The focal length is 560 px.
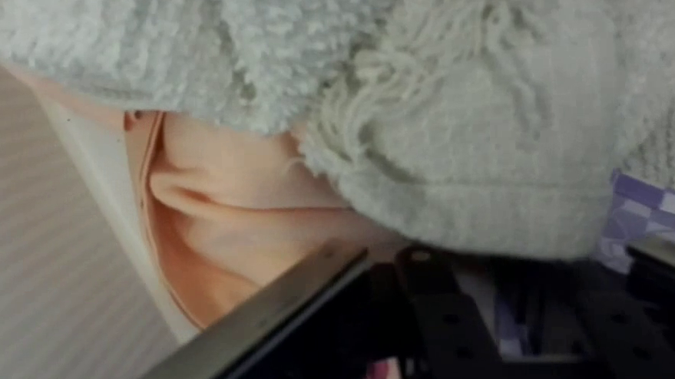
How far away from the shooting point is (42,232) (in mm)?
193

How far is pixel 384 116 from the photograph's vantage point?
0.111 m

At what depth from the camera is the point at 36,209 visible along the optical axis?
0.194 metres

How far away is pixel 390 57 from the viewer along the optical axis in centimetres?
10.9

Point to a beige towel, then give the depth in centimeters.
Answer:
(474, 105), 10.6 centimeters

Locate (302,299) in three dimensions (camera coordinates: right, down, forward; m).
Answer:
(-0.007, 0.021, 0.110)

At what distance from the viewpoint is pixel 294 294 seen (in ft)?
0.366

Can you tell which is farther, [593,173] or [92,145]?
[92,145]

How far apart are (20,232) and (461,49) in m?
0.152

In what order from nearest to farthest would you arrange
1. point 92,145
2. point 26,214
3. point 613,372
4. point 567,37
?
1. point 613,372
2. point 567,37
3. point 26,214
4. point 92,145

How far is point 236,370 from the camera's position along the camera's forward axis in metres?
0.091

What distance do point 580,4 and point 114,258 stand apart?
0.617ft

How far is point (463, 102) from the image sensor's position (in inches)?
4.20

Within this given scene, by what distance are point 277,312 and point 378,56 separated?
5.3 cm

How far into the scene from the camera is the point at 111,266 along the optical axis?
219mm

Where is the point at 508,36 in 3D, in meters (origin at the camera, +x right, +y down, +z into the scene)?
(0.032, -0.029, 0.103)

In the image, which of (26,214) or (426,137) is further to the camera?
(26,214)

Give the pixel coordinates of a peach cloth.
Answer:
[236,203]
